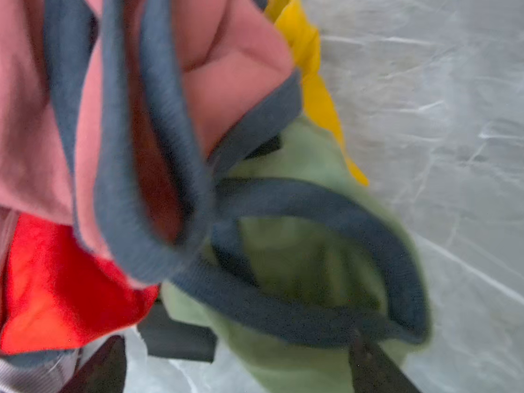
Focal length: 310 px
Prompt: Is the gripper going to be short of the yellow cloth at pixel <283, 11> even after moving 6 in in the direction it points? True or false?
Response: false

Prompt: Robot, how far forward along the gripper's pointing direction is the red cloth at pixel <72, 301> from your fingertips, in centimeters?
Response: 3.1 cm

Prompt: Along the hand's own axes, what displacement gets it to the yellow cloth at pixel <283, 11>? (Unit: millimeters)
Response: right 30 mm, up 84 mm, forward 131 mm

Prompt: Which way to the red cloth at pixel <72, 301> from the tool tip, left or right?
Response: left

